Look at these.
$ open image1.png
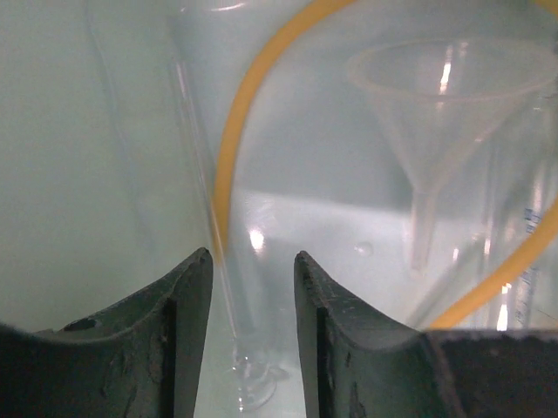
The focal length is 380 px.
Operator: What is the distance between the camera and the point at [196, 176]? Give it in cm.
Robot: 17.8
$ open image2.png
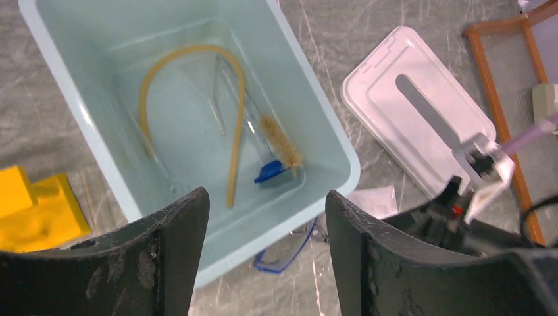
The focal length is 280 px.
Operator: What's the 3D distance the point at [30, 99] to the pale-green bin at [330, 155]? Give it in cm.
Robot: 36.3
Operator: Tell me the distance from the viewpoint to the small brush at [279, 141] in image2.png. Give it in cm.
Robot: 36.5
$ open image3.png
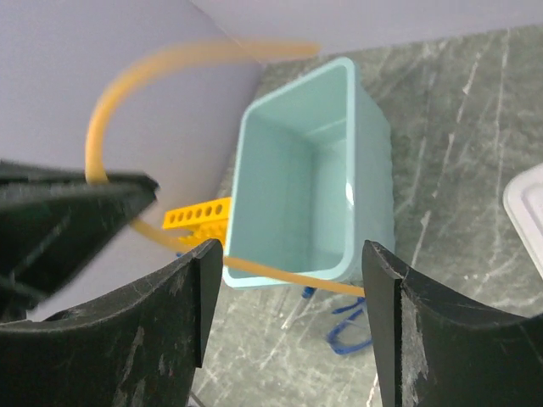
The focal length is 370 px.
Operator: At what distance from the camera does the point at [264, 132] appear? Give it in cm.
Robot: 60.4
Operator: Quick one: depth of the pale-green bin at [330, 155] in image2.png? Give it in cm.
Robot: 31.2
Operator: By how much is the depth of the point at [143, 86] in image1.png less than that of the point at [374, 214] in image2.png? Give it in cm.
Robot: 28.1
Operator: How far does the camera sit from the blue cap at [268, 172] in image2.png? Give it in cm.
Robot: 36.5
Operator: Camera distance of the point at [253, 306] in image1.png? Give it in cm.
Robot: 20.6
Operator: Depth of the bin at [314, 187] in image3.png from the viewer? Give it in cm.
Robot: 63.7
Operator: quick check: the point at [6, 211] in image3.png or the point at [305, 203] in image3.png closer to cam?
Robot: point at [6, 211] in image3.png
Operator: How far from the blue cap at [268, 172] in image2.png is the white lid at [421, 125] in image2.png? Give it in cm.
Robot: 29.8
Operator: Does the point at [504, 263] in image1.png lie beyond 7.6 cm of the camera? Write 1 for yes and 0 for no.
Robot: 1
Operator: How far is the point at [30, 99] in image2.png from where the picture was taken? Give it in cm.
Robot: 33.9
